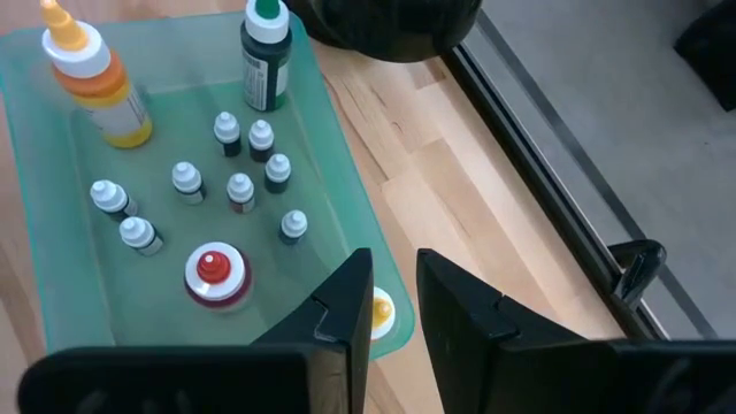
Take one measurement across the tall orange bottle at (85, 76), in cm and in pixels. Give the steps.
Physical span ≈ 3.3 cm
Edge pixels: (68, 91), (114, 53)
Span in the image = √((114 − 68)² + (91 − 53)²) = 60 px
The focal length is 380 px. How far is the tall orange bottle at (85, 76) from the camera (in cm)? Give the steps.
Depth = focal length × physical span ÷ span in the image = 380 × 3.3 ÷ 60 = 20.9 cm
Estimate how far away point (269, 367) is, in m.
0.036
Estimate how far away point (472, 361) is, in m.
0.071
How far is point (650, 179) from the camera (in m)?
1.649
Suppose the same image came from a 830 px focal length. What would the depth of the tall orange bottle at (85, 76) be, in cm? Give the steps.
Depth = focal length × physical span ÷ span in the image = 830 × 3.3 ÷ 60 = 45.6 cm
